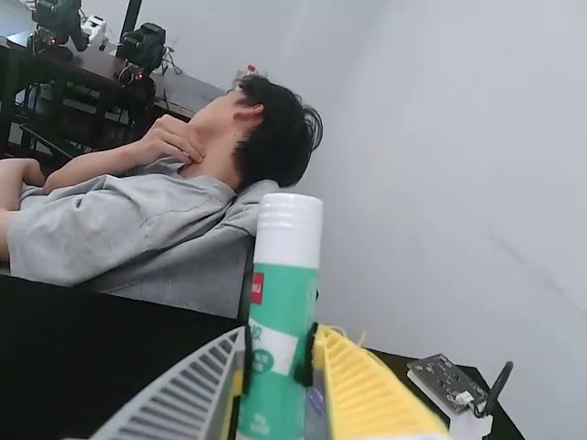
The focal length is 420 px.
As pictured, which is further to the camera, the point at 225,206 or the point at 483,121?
the point at 483,121

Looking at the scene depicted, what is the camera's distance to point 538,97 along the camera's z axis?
819 millimetres

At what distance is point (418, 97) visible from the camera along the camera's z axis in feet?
3.64

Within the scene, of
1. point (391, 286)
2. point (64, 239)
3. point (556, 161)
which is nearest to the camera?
point (64, 239)

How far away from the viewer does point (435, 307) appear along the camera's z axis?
3.024 feet

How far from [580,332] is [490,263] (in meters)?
0.20

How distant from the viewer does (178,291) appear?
605mm

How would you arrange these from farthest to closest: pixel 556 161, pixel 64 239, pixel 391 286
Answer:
pixel 391 286 → pixel 556 161 → pixel 64 239

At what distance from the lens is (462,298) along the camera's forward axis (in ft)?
2.85

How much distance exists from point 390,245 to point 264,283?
3.301 ft

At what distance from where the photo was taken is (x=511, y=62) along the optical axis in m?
0.89

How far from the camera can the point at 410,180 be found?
1.07 m

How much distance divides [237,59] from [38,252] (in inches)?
57.10

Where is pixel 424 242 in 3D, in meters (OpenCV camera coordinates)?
(0.334, 0.064, 0.988)

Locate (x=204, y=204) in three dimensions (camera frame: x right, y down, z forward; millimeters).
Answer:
(-117, -16, 615)

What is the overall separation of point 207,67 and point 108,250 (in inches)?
56.57

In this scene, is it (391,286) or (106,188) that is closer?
(106,188)

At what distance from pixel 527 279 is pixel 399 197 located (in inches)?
15.56

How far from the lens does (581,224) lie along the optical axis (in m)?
0.70

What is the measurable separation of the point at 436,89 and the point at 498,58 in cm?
16.7

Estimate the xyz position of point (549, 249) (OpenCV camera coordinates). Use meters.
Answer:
(0.471, 0.061, 0.739)

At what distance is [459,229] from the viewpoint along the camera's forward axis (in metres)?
0.91
